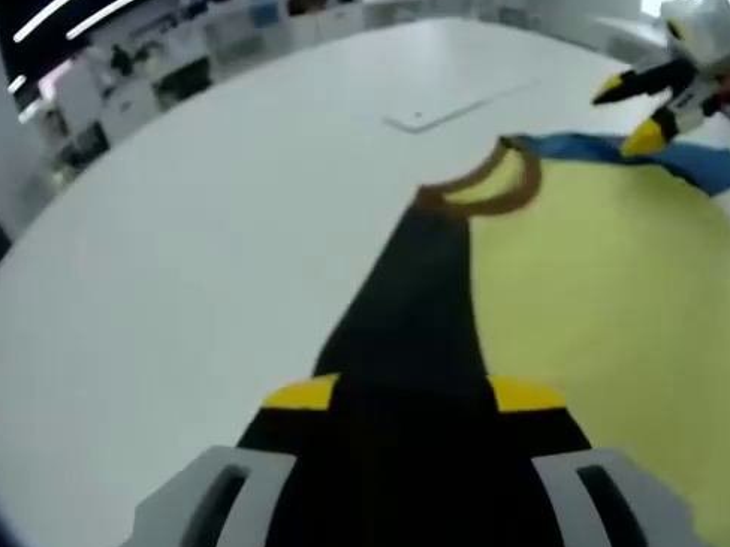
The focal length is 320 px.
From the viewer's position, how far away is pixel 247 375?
0.181 metres

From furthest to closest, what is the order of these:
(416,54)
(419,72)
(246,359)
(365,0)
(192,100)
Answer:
(365,0)
(192,100)
(416,54)
(419,72)
(246,359)

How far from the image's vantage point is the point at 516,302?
177mm

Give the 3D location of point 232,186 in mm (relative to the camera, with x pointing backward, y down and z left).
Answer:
(-309, -89, 143)

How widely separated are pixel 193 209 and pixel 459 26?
907 millimetres

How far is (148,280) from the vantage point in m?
0.246

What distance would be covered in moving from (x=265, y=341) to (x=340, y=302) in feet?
0.181

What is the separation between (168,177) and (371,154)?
28.5 centimetres

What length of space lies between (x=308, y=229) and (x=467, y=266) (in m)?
0.126

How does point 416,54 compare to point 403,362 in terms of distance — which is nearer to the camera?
point 403,362

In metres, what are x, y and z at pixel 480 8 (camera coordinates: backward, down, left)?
(-2.105, -2.541, -1.018)

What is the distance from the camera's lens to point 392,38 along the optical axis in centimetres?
64.6

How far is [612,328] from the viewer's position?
14.9 cm

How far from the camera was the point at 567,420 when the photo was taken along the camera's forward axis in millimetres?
70

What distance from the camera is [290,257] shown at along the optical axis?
23.4cm

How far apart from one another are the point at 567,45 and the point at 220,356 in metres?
0.984

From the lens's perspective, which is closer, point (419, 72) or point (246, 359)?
point (246, 359)

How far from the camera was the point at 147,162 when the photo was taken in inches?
16.39

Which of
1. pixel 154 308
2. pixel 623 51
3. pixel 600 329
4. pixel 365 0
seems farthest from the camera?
pixel 365 0

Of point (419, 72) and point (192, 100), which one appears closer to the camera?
point (419, 72)

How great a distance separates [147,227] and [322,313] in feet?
0.829

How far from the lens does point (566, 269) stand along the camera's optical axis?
0.181 m

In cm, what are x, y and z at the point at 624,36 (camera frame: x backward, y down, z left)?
(-106.9, -151.0, -160.8)
